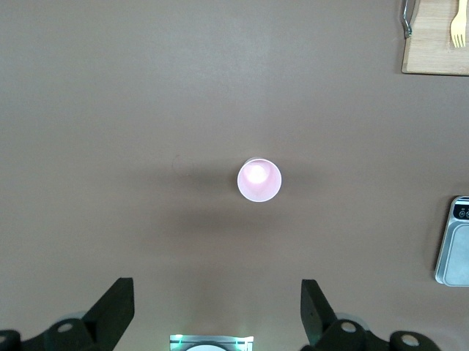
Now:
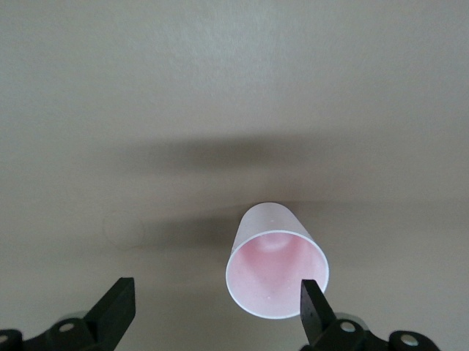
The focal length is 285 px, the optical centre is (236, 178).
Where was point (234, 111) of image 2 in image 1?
[245, 109]
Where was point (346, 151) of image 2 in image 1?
[297, 133]
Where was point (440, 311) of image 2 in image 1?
[344, 227]
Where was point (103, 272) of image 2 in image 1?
[168, 187]
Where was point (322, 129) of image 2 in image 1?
[286, 122]
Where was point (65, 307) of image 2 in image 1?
[143, 207]
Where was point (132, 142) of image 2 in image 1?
[195, 119]
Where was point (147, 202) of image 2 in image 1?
[198, 150]
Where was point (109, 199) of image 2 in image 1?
[179, 147]
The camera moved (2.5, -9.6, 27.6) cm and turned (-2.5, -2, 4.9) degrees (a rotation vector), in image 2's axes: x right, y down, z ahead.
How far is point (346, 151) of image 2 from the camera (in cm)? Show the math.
In image 1: (297, 133)
Lens distortion: small
Corrected for the turn = (297, 133) rotated by (2.5, 2, -4.9) degrees = (303, 114)
Shift in x = 303 − 346 = -43 px
Pixels from centre = 303 − 236 = 67 px
Depth = (focal length × move right − pixels from centre × move ahead) / shift = (285 × 2.5 − 67 × 27.6) / (-43) = (712.5 − 1849.2) / (-43) = -1136.7 / (-43) = 26.4 cm
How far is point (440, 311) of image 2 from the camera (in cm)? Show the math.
In image 1: (344, 227)
Lens distortion: small
Corrected for the turn = (344, 227) rotated by (2.5, 2, -4.9) degrees = (358, 205)
Shift in y = 205 − 311 = -106 px
Pixels from centre = 205 − 178 = 27 px
Depth = (focal length × move down − pixels from centre × move ahead) / shift = (285 × (-9.6) − 27 × 27.6) / (-106) = (-2736 − 745.2) / (-106) = -3481.2 / (-106) = 32.8 cm
